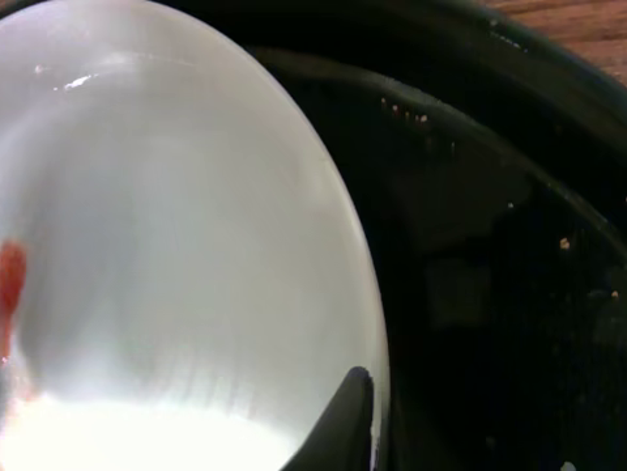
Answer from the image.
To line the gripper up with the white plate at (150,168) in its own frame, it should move 7.0 cm to the left and 3.6 cm up.
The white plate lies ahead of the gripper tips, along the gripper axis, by 5.3 cm.
